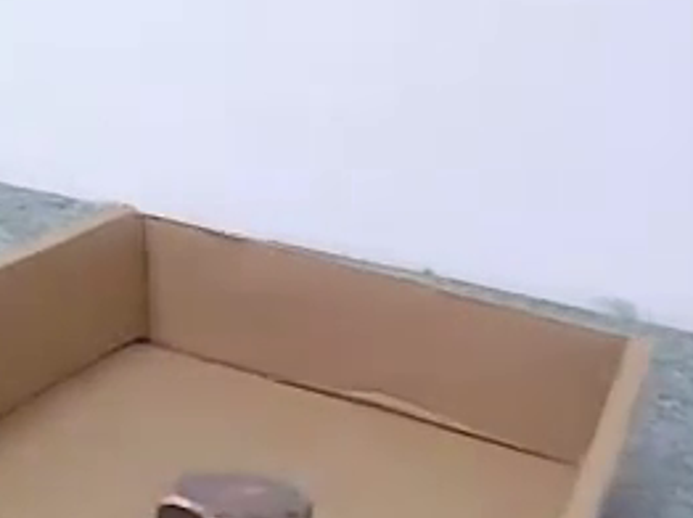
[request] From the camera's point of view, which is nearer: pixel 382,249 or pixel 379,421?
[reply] pixel 379,421
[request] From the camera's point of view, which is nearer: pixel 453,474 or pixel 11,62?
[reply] pixel 453,474
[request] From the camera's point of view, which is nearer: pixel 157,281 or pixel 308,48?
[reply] pixel 157,281
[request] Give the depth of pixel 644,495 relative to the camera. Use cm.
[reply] 31.0 centimeters
